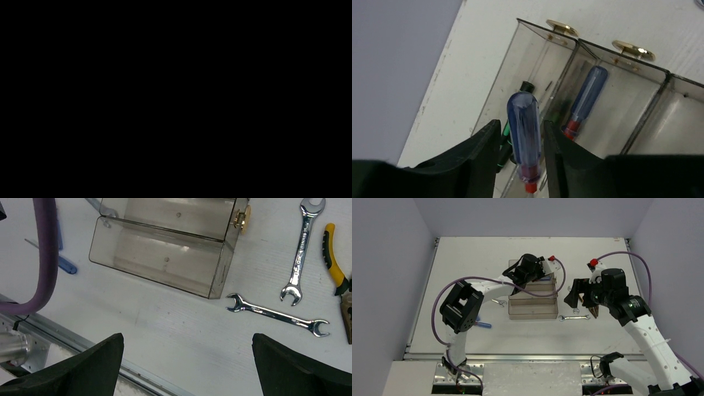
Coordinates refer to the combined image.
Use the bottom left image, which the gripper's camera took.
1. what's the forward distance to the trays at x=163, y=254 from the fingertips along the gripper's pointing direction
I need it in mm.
Approx. 247 mm
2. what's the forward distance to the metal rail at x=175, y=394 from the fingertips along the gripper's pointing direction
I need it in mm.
Approx. 62 mm
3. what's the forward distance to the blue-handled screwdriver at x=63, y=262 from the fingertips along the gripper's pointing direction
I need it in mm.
Approx. 300 mm
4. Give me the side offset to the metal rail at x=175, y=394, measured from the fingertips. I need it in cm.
Left: 2.2 cm
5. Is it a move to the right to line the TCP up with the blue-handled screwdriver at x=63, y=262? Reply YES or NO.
NO
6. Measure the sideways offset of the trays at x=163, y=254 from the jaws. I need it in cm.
Left: 4.1 cm
